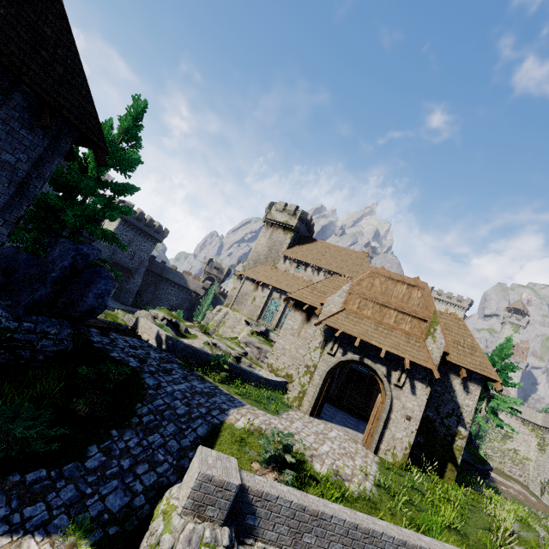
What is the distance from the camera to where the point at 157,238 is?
57094mm

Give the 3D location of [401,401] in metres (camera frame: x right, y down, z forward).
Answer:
(6.31, 6.31, 13.59)

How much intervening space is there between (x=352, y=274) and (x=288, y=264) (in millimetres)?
10190

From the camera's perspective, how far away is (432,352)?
13836 mm

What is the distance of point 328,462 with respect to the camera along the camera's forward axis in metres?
9.59

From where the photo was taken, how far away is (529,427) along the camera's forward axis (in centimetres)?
6306

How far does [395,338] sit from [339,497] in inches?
321

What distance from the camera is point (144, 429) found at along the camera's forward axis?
815 centimetres

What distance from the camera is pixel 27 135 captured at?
22.4ft

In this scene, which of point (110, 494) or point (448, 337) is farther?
point (448, 337)

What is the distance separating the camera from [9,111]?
639 cm

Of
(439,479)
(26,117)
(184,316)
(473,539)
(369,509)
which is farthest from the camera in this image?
(184,316)

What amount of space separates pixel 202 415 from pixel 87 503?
386 centimetres

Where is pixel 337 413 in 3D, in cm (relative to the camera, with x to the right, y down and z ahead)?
(428, 947, 1864)

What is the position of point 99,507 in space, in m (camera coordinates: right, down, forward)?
(-3.81, 5.06, 5.96)

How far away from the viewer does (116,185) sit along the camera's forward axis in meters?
11.8

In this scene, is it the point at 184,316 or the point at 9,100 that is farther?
the point at 184,316

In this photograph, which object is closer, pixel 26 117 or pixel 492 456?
pixel 26 117

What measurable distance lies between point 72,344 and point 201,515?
702 centimetres

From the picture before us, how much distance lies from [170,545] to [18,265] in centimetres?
878

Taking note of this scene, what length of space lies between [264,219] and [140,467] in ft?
143

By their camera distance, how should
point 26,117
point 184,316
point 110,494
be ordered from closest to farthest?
1. point 110,494
2. point 26,117
3. point 184,316

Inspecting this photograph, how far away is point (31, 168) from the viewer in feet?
23.7
